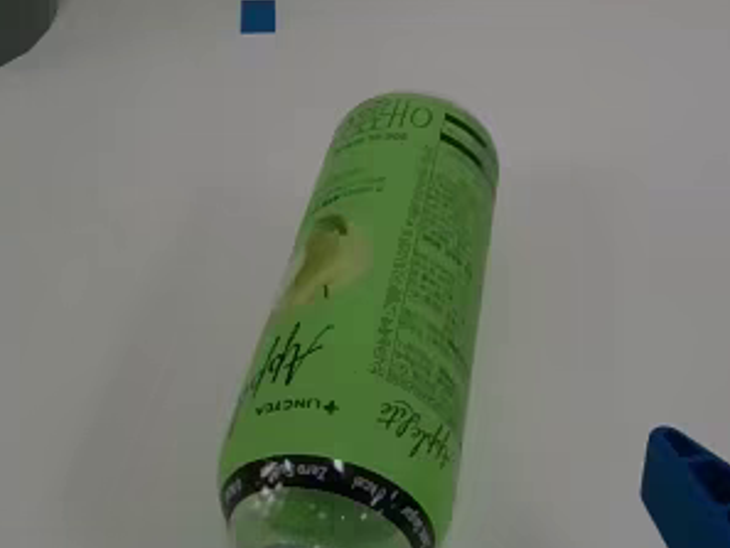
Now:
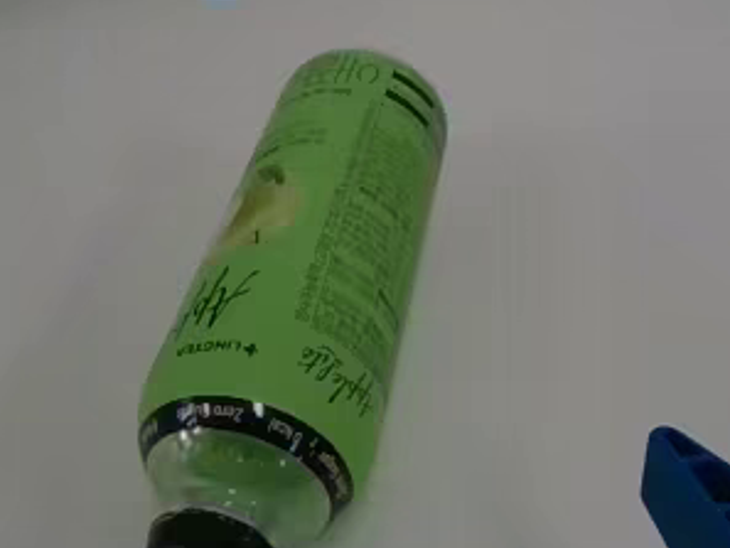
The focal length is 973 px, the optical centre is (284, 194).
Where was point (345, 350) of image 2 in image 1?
[421, 403]
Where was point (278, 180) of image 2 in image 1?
[341, 231]
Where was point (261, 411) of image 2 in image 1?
[342, 468]
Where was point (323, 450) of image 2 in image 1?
[405, 505]
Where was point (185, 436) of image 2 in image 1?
[268, 492]
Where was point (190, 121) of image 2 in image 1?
[239, 163]
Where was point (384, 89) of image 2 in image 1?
[438, 133]
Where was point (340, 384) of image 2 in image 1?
[419, 438]
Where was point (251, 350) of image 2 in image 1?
[331, 407]
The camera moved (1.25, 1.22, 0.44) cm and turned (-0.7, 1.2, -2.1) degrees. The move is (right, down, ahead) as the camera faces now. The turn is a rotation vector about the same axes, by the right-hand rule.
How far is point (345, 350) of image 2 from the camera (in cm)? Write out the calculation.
Match in image 1: (421, 403)
Lens distortion: small
Corrected for the turn = (421, 403) rotated by (0.7, -1.2, 2.1) degrees = (392, 395)
Disparity in x = 392 - 345 = 47 px
Pixels from centre = 392 - 284 = 108 px
Depth = (focal length * move right - pixels from centre * move ahead) / disparity = (973 * 1.25 - 108 * 0.44) / 47 = (1216.25 - 47.52) / 47 = 1168.73 / 47 = 24.9 cm
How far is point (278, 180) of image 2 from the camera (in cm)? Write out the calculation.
Match in image 1: (341, 231)
Lens distortion: small
Corrected for the turn = (341, 231) rotated by (0.7, -1.2, 2.1) degrees = (319, 221)
Disparity in x = 319 - 278 = 41 px
Pixels from centre = 319 - 284 = 35 px
Depth = (focal length * move right - pixels from centre * move ahead) / disparity = (973 * 1.25 - 35 * 0.44) / 41 = (1216.25 - 15.4) / 41 = 1200.85 / 41 = 29.3 cm
